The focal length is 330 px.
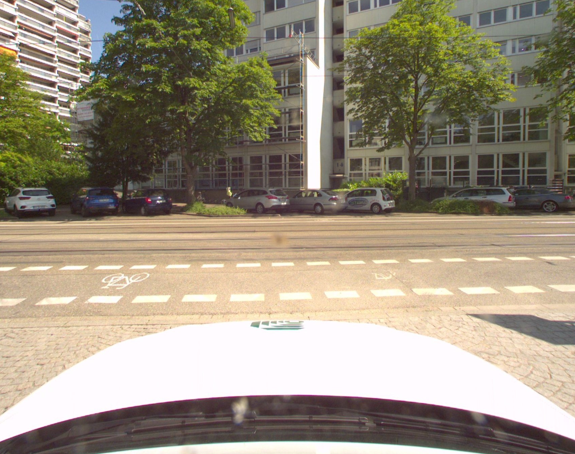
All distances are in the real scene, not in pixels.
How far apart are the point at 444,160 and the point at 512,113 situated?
694 centimetres

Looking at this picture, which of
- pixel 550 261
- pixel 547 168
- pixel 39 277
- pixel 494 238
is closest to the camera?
pixel 39 277

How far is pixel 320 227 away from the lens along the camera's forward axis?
12269 millimetres

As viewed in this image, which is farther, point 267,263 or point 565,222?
point 565,222

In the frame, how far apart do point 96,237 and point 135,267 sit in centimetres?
441

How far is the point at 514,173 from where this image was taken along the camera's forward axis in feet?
93.1

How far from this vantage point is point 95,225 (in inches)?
533

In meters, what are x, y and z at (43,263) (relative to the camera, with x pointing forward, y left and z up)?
(6.81, 5.20, -0.76)

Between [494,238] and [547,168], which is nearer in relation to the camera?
[494,238]

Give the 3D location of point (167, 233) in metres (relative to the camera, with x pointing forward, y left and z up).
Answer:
(10.87, 4.07, -0.20)

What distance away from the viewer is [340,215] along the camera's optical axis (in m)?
17.5

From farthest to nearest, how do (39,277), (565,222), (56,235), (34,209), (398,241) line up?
1. (34,209)
2. (565,222)
3. (56,235)
4. (398,241)
5. (39,277)

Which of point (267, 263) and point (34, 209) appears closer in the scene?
point (267, 263)

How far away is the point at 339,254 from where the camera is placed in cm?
757

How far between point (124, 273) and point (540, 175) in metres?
32.6

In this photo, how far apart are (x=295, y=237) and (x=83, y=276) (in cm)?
562

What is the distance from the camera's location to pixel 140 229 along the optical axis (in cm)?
1194

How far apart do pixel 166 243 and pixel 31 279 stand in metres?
3.37

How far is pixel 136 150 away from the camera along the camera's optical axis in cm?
1976

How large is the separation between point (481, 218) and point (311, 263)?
40.8 ft

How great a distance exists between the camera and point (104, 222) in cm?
1455

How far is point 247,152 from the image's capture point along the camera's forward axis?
27917 mm

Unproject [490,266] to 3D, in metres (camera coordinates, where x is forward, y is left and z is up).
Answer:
(6.48, -3.82, -0.72)
